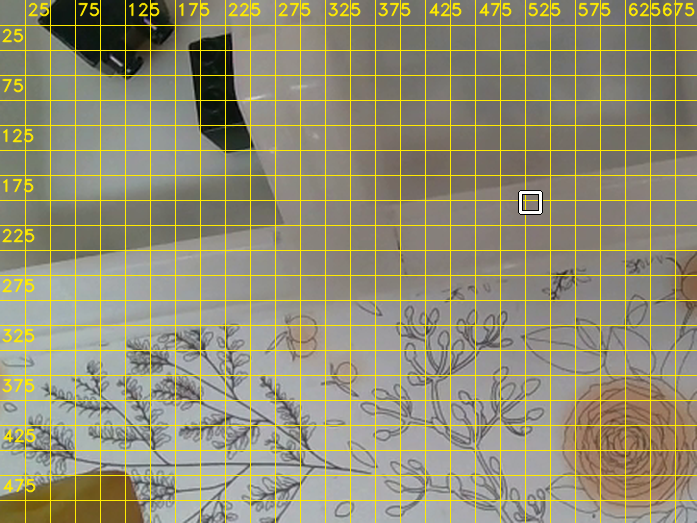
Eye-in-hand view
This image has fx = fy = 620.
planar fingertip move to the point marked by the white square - right: 22 mm; up: 20 mm
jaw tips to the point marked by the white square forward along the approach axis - 78 mm
